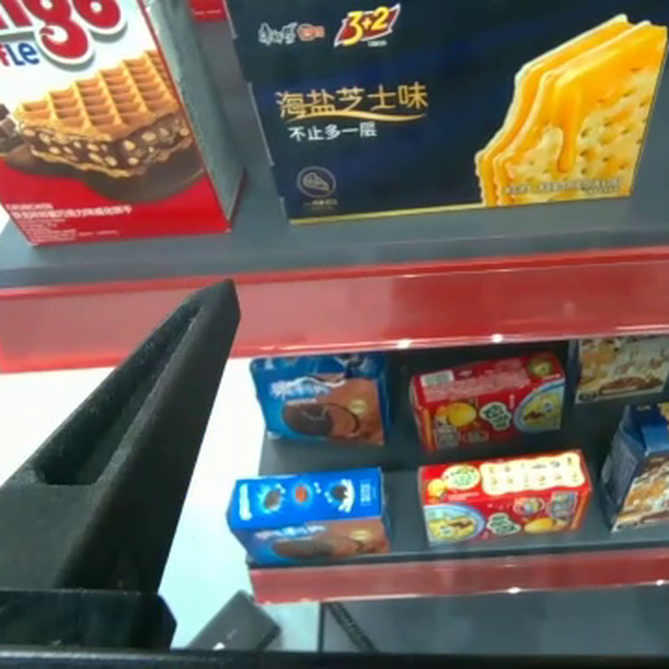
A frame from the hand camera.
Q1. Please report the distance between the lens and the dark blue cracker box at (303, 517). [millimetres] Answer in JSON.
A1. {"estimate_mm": 491}

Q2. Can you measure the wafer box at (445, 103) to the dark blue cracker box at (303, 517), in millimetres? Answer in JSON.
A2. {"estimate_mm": 365}

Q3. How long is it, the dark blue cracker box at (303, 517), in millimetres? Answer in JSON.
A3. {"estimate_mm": 124}

